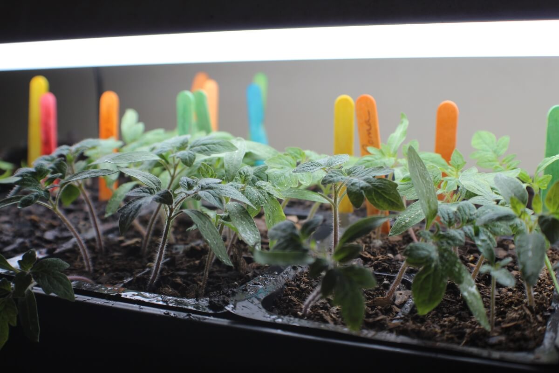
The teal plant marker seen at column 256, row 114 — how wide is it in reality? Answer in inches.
0.4 in

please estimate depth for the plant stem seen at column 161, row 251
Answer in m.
0.298 m

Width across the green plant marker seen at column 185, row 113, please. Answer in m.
0.010 m

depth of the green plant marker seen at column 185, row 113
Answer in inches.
15.2 in

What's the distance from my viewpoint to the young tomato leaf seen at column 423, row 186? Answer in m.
0.256 m

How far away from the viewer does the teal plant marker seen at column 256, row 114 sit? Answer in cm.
42.7 cm

